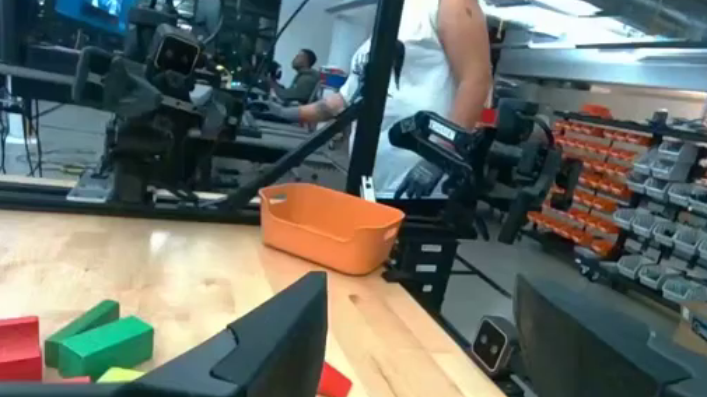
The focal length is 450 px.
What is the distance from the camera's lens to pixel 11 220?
618mm

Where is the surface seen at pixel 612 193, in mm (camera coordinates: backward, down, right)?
(-3625, -41, 2149)

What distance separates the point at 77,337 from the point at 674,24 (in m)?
5.635

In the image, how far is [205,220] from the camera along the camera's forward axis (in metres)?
0.748

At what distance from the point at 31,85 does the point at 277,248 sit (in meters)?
0.847

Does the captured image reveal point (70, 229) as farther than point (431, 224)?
No

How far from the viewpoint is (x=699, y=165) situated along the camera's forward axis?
10.492ft

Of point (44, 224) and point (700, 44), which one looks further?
point (700, 44)

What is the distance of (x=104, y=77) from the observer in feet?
1.687

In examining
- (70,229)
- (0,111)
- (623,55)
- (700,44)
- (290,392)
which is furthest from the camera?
(623,55)

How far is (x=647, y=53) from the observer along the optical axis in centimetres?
469.5

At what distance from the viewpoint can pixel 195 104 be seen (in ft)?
1.885

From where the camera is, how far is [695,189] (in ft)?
10.257

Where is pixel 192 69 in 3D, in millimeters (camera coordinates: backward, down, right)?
(-581, -160, -198)

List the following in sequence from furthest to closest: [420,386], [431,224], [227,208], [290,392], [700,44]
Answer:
[700,44] → [431,224] → [227,208] → [420,386] → [290,392]

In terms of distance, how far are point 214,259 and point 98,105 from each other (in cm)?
22.7

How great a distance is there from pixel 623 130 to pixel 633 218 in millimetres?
735

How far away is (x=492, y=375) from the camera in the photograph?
0.438 metres

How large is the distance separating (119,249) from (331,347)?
319 mm

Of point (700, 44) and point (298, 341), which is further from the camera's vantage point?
point (700, 44)

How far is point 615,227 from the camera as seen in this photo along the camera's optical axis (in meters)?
3.570

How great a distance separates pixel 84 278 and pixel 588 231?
399.1cm

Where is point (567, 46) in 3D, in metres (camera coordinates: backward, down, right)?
(-4.949, -1.681, 2.377)
